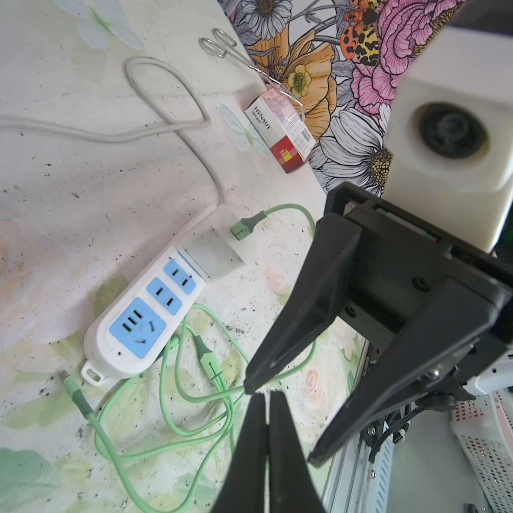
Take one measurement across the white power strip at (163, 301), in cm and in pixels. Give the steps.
True size ≈ 5.2 cm
Opposite edges: (137, 276), (182, 319)
Size in the image = √((182 - 137)² + (319 - 276)²) = 62 px
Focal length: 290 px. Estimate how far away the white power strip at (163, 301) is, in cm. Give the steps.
Distance from the camera = focal length · true size / size in the image = 290 · 5.2 / 62 = 24.3 cm
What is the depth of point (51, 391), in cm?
20.0
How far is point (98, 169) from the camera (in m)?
0.28
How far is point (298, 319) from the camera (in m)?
0.12
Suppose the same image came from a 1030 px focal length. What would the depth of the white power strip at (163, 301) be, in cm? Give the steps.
Distance from the camera = focal length · true size / size in the image = 1030 · 5.2 / 62 = 86.4 cm
